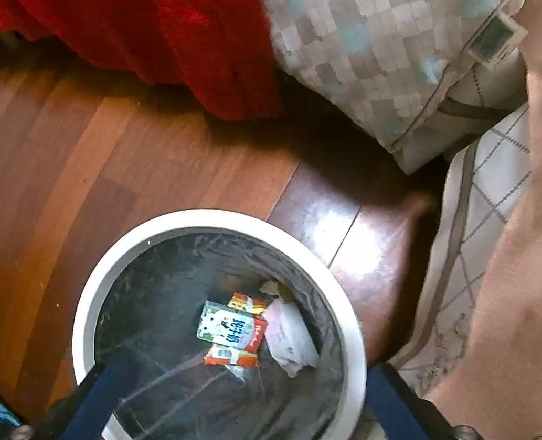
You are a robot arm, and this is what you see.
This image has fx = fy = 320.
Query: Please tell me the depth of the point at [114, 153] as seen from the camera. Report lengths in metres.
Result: 0.602 metres from the camera.
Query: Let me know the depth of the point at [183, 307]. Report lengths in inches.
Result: 15.0 inches from the camera.
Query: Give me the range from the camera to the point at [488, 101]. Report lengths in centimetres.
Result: Depth: 25.7 centimetres.
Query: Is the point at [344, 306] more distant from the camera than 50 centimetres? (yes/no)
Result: No
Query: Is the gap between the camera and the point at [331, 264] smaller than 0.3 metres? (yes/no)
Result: No
